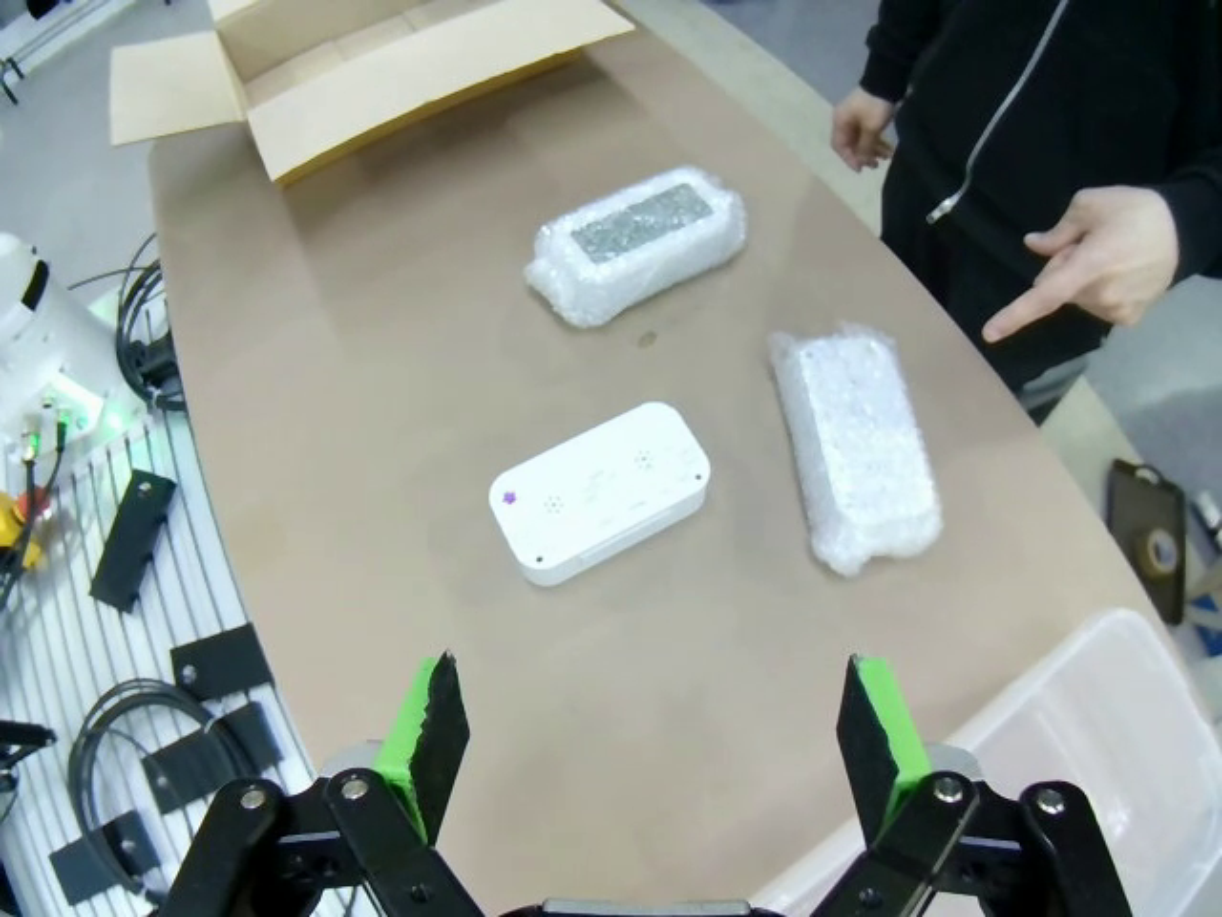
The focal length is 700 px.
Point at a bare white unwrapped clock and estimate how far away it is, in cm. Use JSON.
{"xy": [602, 490], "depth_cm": 43.0}
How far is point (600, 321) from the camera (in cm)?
51.8
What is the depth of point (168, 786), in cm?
51.2
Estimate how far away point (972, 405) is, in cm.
50.6
